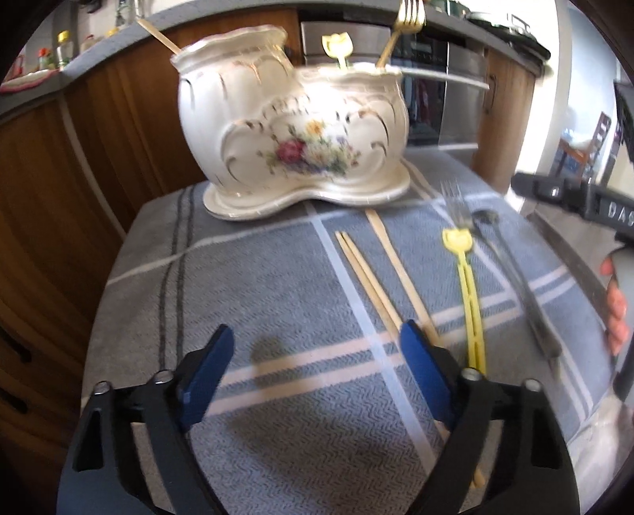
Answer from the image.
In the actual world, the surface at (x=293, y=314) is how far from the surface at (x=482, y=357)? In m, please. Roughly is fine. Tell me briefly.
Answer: Close to 0.11 m.
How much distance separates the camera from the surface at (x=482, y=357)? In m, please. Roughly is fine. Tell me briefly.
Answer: Around 0.11 m.
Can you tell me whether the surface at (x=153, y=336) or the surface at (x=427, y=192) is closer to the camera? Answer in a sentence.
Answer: Pretty sure it's the surface at (x=153, y=336).
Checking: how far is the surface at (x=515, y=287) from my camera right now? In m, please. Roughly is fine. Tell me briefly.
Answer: Looks like 0.14 m.
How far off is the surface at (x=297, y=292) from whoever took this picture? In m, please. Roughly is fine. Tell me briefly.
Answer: Close to 0.15 m.
